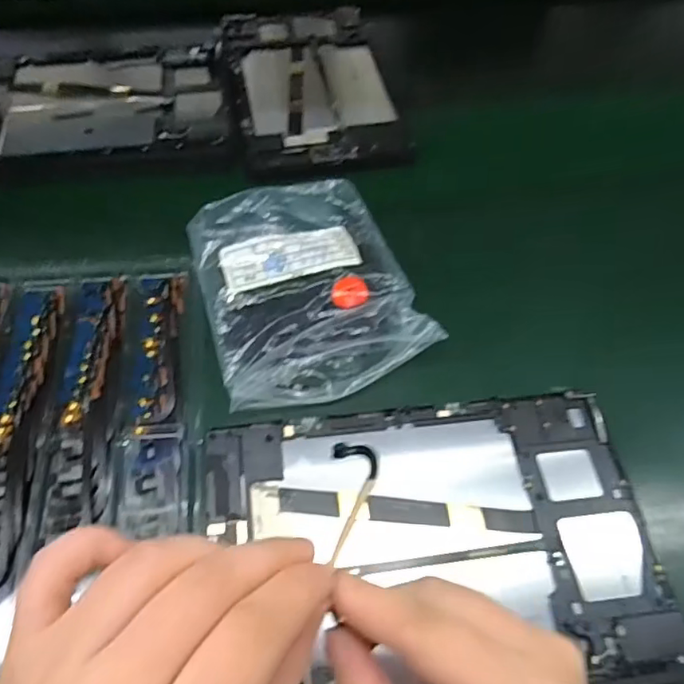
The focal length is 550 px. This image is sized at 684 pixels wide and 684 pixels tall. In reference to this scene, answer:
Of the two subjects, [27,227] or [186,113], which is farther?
[186,113]

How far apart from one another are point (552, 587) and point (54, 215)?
42.2 cm

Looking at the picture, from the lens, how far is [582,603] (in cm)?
29.6

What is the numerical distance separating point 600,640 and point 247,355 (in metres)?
0.253

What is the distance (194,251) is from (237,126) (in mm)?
140

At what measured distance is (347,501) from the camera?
0.311 m

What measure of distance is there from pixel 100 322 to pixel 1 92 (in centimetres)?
26.1

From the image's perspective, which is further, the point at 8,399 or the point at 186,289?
the point at 186,289

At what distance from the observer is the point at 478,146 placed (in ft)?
2.161

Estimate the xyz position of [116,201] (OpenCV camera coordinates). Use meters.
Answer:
(-0.180, -0.113, 0.431)

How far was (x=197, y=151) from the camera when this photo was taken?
1.483ft

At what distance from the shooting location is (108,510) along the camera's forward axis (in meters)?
0.312

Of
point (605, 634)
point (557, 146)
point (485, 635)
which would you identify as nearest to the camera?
point (485, 635)

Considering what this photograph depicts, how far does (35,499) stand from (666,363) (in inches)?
21.01

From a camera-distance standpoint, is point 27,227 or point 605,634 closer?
point 605,634

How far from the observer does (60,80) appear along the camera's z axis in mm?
483

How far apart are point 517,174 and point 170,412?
1.615ft

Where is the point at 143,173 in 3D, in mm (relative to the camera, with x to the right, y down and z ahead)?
(-163, -138, 442)

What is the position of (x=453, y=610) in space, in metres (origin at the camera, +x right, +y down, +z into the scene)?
(0.034, 0.082, 0.173)

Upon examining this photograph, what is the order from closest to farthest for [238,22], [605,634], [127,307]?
[605,634], [127,307], [238,22]

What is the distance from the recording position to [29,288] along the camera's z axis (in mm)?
382

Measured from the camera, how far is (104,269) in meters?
0.391

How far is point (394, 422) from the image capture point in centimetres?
33.7
